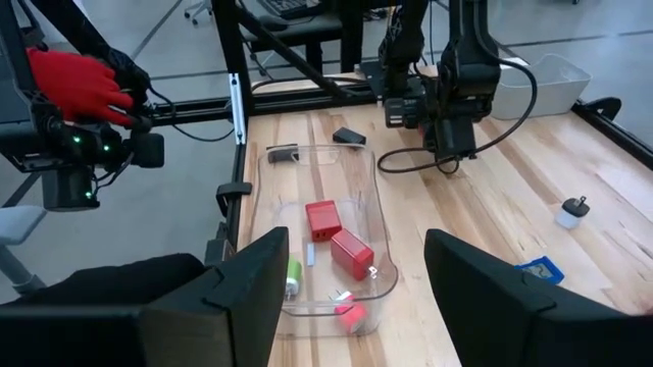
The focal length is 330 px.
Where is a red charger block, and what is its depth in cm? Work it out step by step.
Pixel: (322, 217)
Edges: (320, 202), (328, 240)
Apparent size = √((328 − 320)² + (240 − 202)²) = 39 px
Actual size ≈ 6.0 cm
Distance = focal length × actual size ÷ apparent size = 330 × 6.0 ÷ 39 = 50.8 cm
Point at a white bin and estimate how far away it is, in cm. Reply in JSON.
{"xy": [554, 102], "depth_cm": 70.5}
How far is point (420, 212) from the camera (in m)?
0.537
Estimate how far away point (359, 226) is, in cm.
52.1
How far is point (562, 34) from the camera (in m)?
3.457
